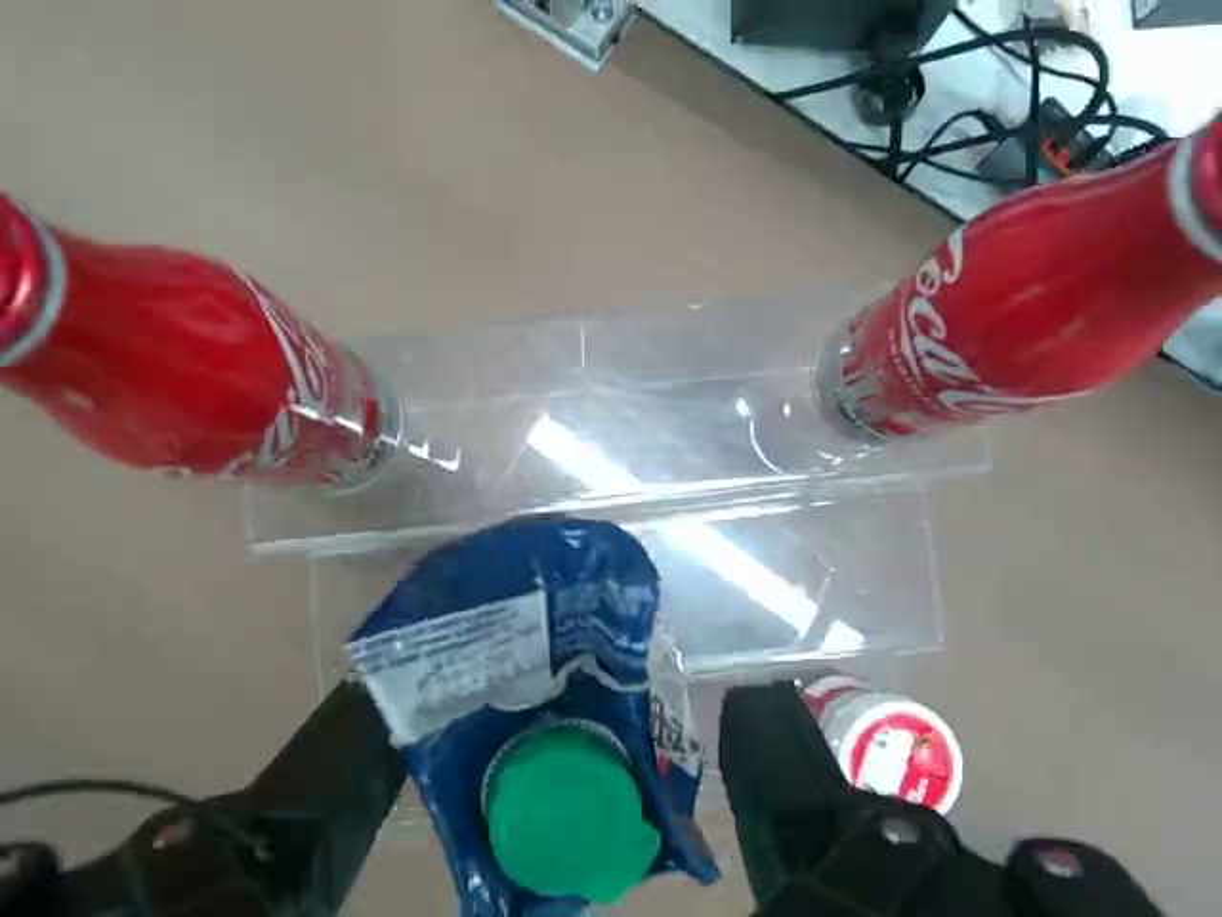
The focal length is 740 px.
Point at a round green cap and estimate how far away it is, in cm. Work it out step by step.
Location: (558, 822)
Edges: (493, 855), (637, 783)
Apparent span = √((637 - 493)² + (855 - 783)²) = 161 px
Actual span ≈ 3.0 cm
Distance = focal length × actual span / apparent span = 740 × 3.0 / 161 = 13.8 cm
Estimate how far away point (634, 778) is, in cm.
14.6
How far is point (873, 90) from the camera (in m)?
0.450
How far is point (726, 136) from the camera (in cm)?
44.8
